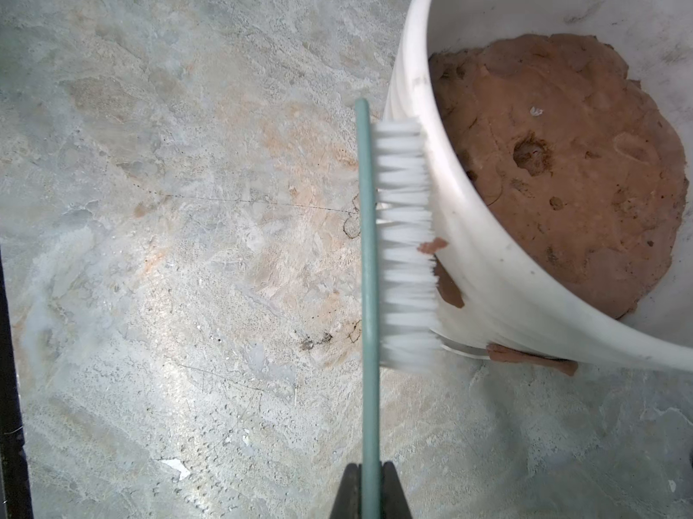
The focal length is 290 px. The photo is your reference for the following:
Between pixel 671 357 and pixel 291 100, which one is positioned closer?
pixel 671 357

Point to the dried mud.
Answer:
(450, 287)

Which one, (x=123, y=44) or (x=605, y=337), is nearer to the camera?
(x=605, y=337)

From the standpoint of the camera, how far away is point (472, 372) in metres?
0.245

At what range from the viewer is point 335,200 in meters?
0.253

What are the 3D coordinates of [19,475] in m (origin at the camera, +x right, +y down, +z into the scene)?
(-0.228, 0.141, 0.219)

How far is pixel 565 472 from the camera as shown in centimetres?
24.7

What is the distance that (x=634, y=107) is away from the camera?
5.79 inches

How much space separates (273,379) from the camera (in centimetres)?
23.3

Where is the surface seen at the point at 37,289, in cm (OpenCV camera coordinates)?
(-23.0, 2.1, 23.2)

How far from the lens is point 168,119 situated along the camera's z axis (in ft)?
0.847

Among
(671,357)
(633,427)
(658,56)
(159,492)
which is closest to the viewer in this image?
(671,357)

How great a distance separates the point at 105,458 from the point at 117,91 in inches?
10.80

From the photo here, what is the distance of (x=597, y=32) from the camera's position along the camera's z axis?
0.153 m

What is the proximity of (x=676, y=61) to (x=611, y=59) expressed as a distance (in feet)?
0.104

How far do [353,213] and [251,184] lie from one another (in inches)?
3.49

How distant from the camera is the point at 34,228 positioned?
0.237 meters

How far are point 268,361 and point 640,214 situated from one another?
24.9cm
